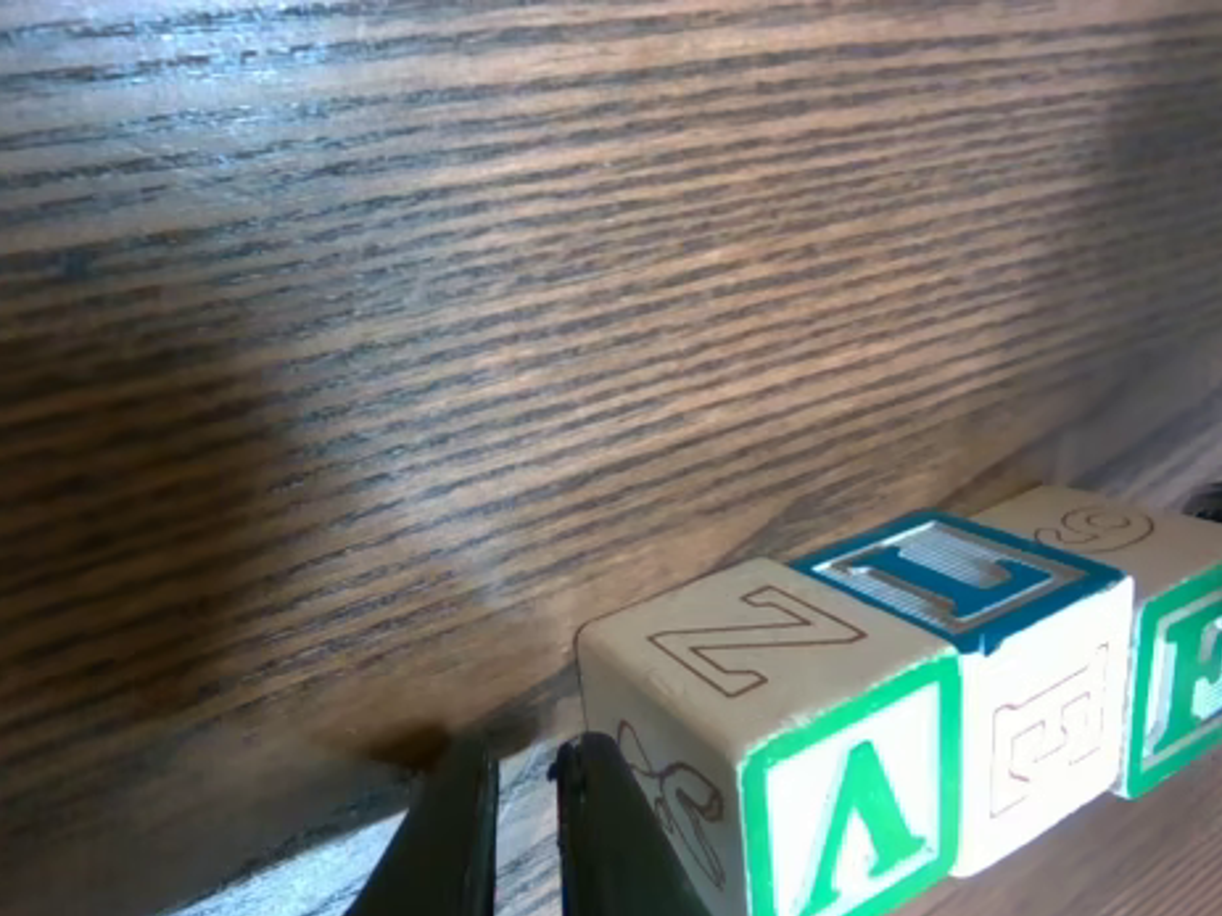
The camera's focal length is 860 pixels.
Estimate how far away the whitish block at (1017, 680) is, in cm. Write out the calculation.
True size ≈ 4.0 cm
Edges: (931, 514), (1082, 804)
Size in pixels = √((1082 - 931)² + (804 - 514)²) = 327 px
Distance from the camera = focal length × true size / size in pixels = 860 × 4.0 / 327 = 10.5 cm
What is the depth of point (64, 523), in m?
0.076
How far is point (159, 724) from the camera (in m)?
0.084
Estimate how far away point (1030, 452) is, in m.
0.134
